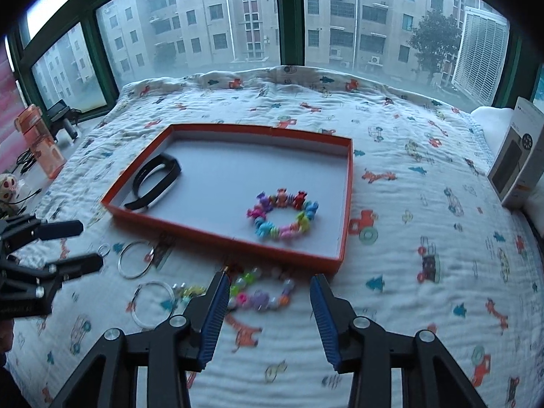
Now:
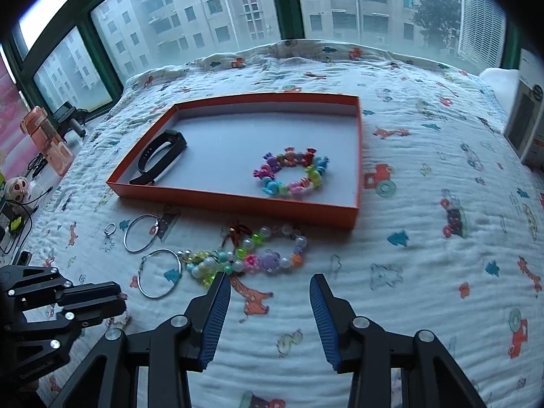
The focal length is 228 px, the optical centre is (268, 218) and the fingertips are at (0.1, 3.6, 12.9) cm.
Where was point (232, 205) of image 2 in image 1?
[226, 244]
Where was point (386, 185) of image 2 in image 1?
[369, 232]
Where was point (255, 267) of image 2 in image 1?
[246, 304]
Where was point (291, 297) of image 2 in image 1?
[278, 332]
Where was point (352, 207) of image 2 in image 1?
[336, 257]
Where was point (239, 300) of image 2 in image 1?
[232, 332]
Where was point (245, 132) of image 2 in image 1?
[239, 164]
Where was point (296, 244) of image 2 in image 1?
[284, 286]
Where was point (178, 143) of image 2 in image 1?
[174, 170]
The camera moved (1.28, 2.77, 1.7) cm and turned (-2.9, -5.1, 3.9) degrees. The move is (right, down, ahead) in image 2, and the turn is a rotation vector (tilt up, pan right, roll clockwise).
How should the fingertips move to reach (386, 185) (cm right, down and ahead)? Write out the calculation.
Same point in image 1: (369, 232)
Lens distortion: too large to triangulate
Estimated depth ~ 19.8 cm
Right of the camera ~ 11.4 cm
Down from the camera ~ -3.2 cm
From the fingertips = (right, down, depth) - fingertips = (11.4, -3.2, 19.8) - (0.1, 3.6, 12.9) = (11.3, -6.8, 6.9) cm
Between the fingers? no
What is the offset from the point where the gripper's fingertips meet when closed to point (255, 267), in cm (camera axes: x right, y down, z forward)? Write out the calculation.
Same point in image 1: (246, 304)
Lens distortion: too large to triangulate
Estimated depth ~ 17.4 cm
Right of the camera = (x - centre x) * depth / focal length = (255 - 268) * 17.4 / 228 = -1.0 cm
Down from the camera = (y - centre y) * depth / focal length = (267 - 218) * 17.4 / 228 = 3.7 cm
From the fingertips = (right, down, depth) - fingertips = (-1.0, 3.7, 17.4) - (0.1, 3.6, 12.9) = (-1.1, 0.1, 4.5) cm
Between the fingers? no
